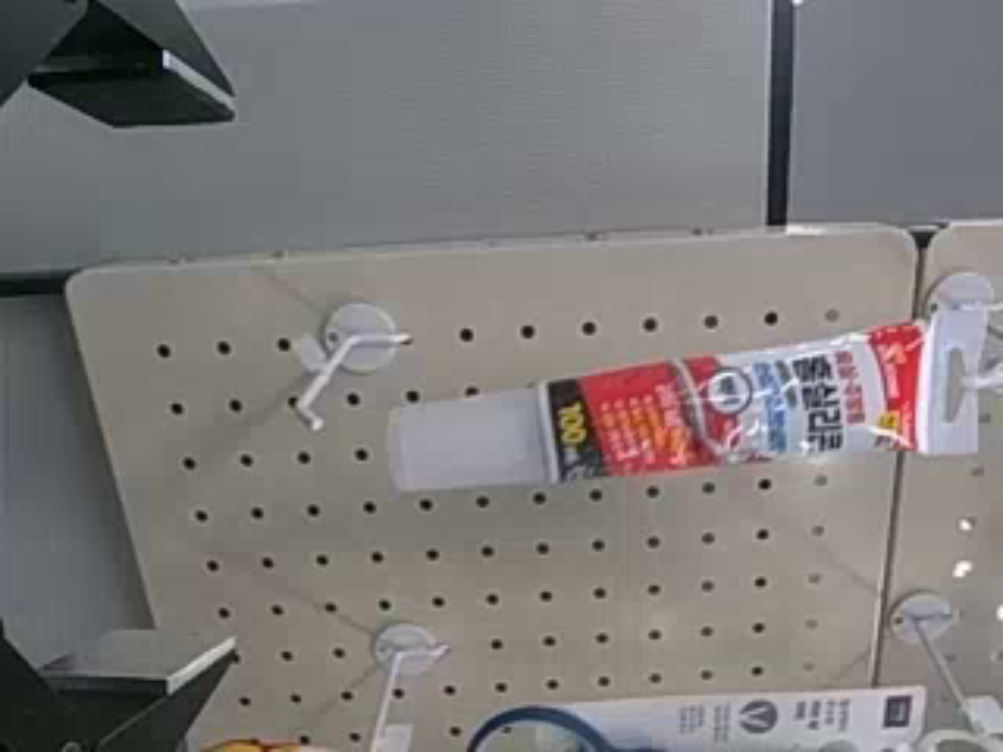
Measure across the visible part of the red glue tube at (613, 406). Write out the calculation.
Real size: about 19.6 cm
Opposite edges: (391, 423), (959, 381)
Size in pixels = sqrt((959 - 391)^2 + (423 - 381)^2) = 570 px
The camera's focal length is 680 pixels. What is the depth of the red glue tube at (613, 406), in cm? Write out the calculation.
Distance = focal length * real size / size in pixels = 680 * 19.6 / 570 = 23.4 cm
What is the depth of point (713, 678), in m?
0.38
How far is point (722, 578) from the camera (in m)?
0.36
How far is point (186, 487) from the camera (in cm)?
34.1
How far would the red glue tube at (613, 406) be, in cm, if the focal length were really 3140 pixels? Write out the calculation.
Distance = focal length * real size / size in pixels = 3140 * 19.6 / 570 = 108.0 cm
